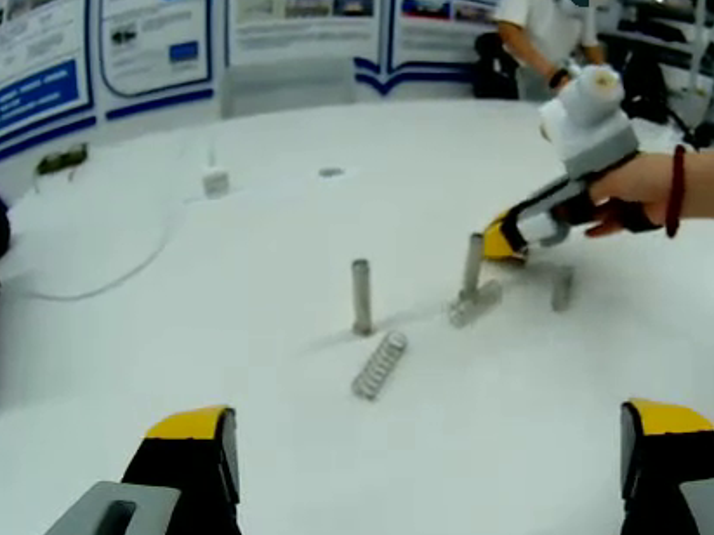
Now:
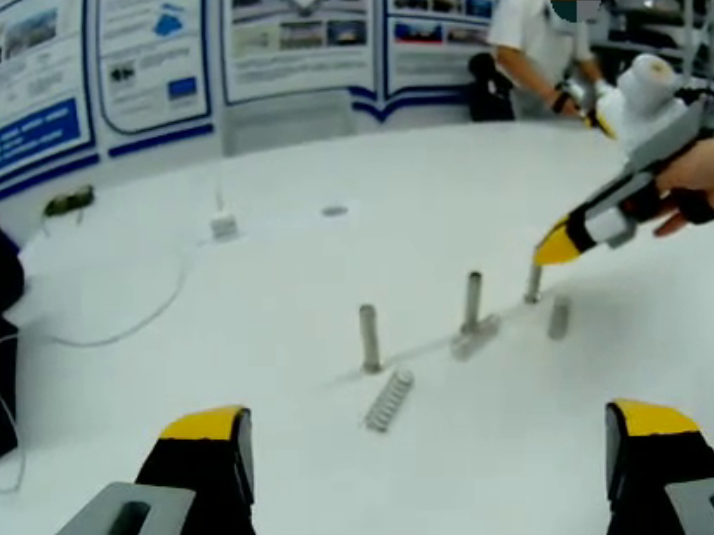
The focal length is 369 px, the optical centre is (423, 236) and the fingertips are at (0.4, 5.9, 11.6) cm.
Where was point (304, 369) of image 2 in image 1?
[290, 329]
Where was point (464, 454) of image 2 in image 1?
[459, 427]
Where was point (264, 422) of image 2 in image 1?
[248, 402]
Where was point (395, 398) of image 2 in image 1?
[386, 363]
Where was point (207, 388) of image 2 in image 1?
[187, 350]
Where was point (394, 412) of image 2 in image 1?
[385, 378]
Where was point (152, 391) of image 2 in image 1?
[130, 348]
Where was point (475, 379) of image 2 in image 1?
[471, 349]
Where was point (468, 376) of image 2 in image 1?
[464, 344]
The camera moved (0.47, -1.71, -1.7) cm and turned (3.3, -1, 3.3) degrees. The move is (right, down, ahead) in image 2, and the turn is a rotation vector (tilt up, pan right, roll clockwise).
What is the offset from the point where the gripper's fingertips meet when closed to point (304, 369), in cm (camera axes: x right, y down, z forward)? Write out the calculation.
Match in image 1: (290, 329)
Lens distortion: too large to triangulate
Estimated depth: about 27.3 cm
Right of the camera: about -9.5 cm
Down from the camera: about 10.7 cm
From the fingertips = (right, down, depth) - fingertips = (-9.5, 10.7, 27.3) - (0.4, 5.9, 11.6) = (-9.9, 4.8, 15.7) cm
Between the fingers? no
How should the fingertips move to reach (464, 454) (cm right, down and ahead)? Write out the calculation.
Match in image 1: (459, 427)
Lens distortion: too large to triangulate
Estimated depth: about 20.6 cm
Right of the camera: about 2.7 cm
Down from the camera: about 13.9 cm
From the fingertips = (right, down, depth) - fingertips = (2.7, 13.9, 20.6) - (0.4, 5.9, 11.6) = (2.3, 8.0, 9.0) cm
Between the fingers? no
